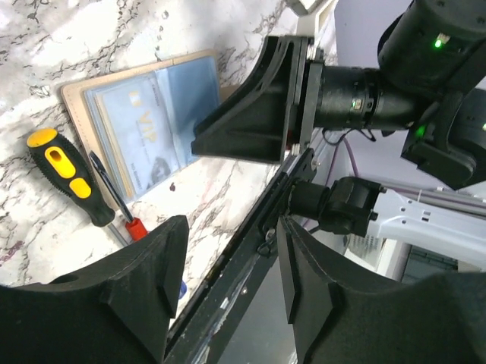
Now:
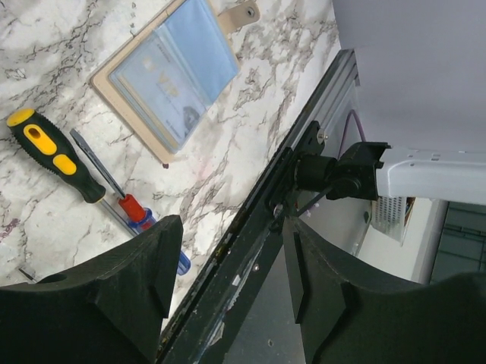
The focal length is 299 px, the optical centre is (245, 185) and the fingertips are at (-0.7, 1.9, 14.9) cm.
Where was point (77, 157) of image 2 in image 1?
[94, 181]
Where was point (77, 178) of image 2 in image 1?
[89, 202]
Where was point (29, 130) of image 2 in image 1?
[50, 152]
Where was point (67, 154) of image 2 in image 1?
[85, 178]
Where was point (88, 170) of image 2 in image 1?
[102, 194]
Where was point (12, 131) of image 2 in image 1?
[31, 151]
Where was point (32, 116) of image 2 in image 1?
[55, 138]
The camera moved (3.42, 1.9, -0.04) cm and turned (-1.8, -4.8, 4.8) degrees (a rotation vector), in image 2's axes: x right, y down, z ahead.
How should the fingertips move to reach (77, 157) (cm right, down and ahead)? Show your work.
Match in image 1: (94, 181)
Lens distortion: small
Corrected for the turn = (94, 181) rotated by (1.8, 4.8, -4.8) degrees = (124, 183)
Parallax in x = 124 - 77 = 47 px
Pixels from centre = 124 - 245 = -121 px
Depth = (focal length · move right - pixels from centre · move ahead) / parallax = (299 · 3.42 - (-121) · (-0.04)) / 47 = (1022.58 - 4.84) / 47 = 1017.74 / 47 = 21.7 cm
Right of the camera = (x - centre x) · depth / focal length = (77 - 245) · 21.7 / 299 = -12.2 cm
Down from the camera = (y - centre y) · depth / focal length = (157 - 185) · 21.7 / 299 = -2.0 cm
From the fingertips = (right, down, depth) - fingertips = (-12.2, -2.0, 21.7) - (-0.7, 1.9, 14.9) = (-11.5, -3.9, 6.8) cm
Would the fingertips close on that exact spot? no
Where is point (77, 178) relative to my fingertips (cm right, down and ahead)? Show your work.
Match in image 1: (89, 202)
Lens distortion: small
Corrected for the turn = (89, 202) rotated by (1.8, 4.8, -4.8) degrees = (121, 204)
Parallax in x = 121 - 77 = 44 px
Pixels from centre = 121 - 245 = -124 px
Depth = (focal length · move right - pixels from centre · move ahead) / parallax = (299 · 3.42 - (-124) · (-0.04)) / 44 = (1022.58 - 4.96) / 44 = 1017.62 / 44 = 23.1 cm
Right of the camera ≈ -13.1 cm
Down from the camera ≈ -0.6 cm
From the fingertips = (right, down, depth) - fingertips = (-13.1, -0.6, 23.1) - (-0.7, 1.9, 14.9) = (-12.4, -2.5, 8.2) cm
Would the fingertips close on that exact spot? no
